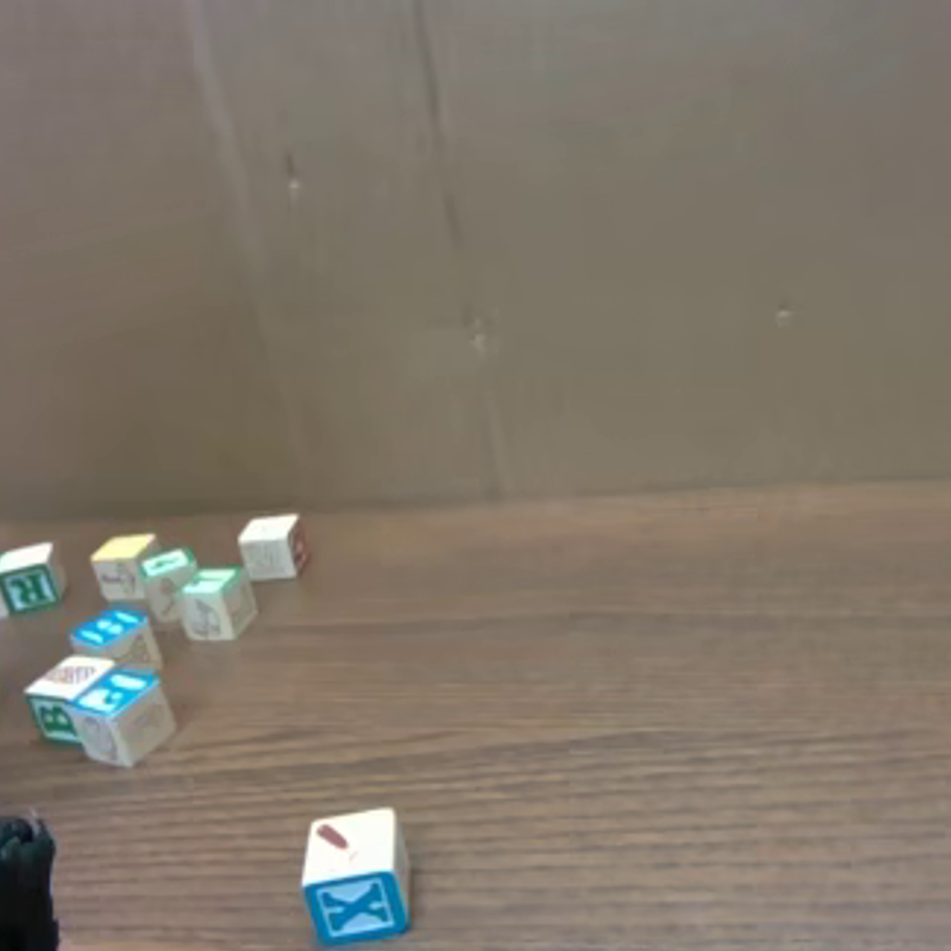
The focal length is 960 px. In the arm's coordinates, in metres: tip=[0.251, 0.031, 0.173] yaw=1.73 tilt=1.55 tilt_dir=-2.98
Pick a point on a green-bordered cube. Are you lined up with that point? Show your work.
Green-bordered cube: pixel (71, 676)
Spot straight below the gripper: below the image
Offset right in the image ≈ -0.256 m
Offset up in the image ≈ 0.303 m
Image right, in the arm's axes = (cos(yaw), sin(yaw)) = (cos(1.73), sin(1.73)) = (-0.159, 0.987)
Image up, in the arm's axes = (-sin(yaw), cos(yaw)) = (-0.987, -0.159)
Move = offset right · image right + offset up · image up = -0.256 · (-0.159, 0.987) + 0.303 · (-0.987, -0.159) = (-0.258, -0.301) m
Goal = tip + move = (0.251, 0.031) + (-0.258, -0.301) = (-0.007, -0.270) m
Length of the move = √((-0.258)² + (-0.301)²) = 0.396 m
Lined up (within 0.02 m)? 0.396 ≥ 0.02, so no
